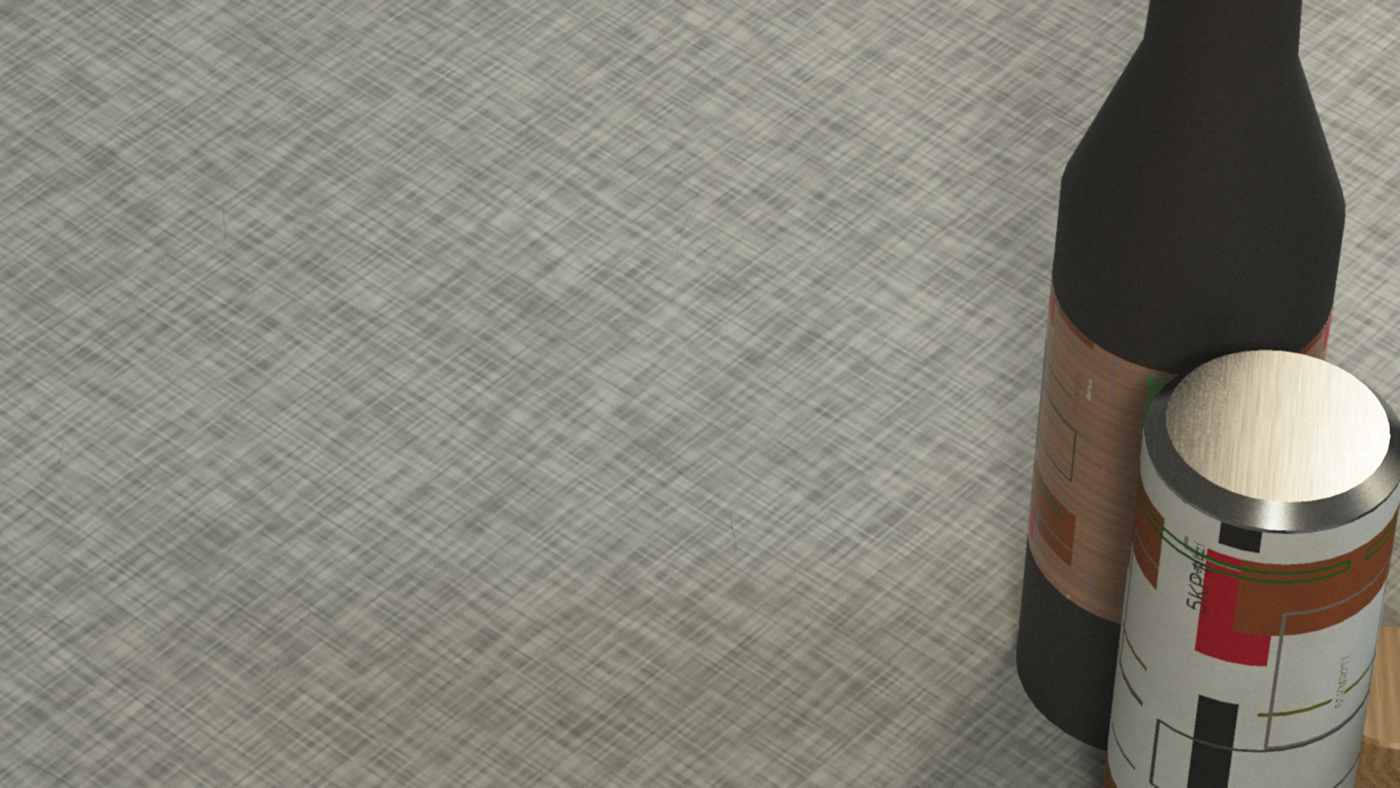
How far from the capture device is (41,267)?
129.5 cm

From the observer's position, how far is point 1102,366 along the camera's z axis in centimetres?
111.3

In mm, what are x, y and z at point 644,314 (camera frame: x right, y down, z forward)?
(-13, -19, 1288)

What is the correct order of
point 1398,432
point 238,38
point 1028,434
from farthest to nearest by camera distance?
point 238,38, point 1028,434, point 1398,432

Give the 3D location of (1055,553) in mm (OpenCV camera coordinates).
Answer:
(78, 35, 1158)

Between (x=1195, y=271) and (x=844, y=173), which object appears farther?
(x=844, y=173)

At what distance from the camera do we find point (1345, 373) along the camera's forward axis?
1.078 m

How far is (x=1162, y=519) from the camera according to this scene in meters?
1.065

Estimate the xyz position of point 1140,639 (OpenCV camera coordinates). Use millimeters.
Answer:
(91, 51, 1091)

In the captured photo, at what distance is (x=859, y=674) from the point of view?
3.933 ft

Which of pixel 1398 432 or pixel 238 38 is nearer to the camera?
pixel 1398 432

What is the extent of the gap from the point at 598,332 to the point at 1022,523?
0.119 meters

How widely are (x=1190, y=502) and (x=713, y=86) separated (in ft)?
1.081

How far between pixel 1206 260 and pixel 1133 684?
0.295 ft

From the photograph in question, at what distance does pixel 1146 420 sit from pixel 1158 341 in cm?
3.3

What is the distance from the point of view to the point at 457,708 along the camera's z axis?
1.188 meters

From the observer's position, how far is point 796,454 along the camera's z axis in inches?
49.31

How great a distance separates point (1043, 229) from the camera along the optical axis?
4.316 feet

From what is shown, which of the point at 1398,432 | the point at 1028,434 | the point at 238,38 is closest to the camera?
the point at 1398,432

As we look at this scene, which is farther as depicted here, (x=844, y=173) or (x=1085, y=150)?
(x=844, y=173)

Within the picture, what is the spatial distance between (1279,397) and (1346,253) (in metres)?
0.246

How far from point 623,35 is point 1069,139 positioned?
4.71 inches

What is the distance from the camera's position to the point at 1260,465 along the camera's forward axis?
1.057 m
